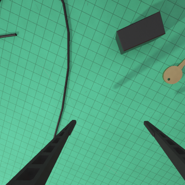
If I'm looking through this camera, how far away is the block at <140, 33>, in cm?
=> Approx. 11.4 cm
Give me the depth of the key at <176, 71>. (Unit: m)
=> Approx. 0.139 m
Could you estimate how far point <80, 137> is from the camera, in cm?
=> Approx. 19.5 cm
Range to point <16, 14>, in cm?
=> Approx. 16.3 cm
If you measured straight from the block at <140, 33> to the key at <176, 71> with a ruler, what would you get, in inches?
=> Approx. 3.3 in
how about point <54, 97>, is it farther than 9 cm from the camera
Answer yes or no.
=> Yes
